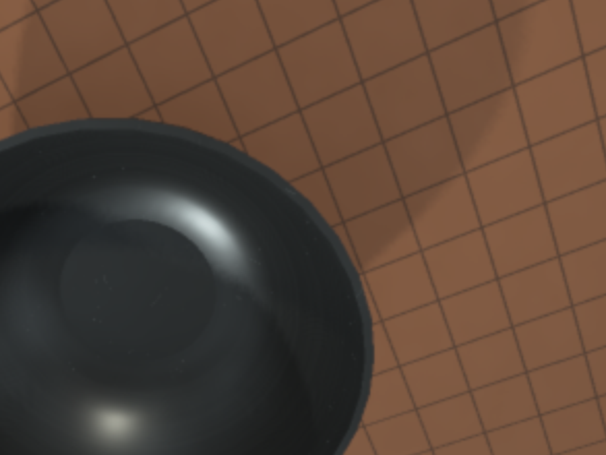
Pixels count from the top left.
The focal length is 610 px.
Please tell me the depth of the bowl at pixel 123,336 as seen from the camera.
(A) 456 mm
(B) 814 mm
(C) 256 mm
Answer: (C)
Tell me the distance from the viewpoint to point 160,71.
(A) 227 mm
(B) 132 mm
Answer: (A)
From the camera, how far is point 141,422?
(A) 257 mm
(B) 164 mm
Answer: (A)
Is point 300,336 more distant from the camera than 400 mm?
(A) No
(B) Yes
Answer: (A)
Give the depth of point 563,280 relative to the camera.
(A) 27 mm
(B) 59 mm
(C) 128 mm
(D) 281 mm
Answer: (D)
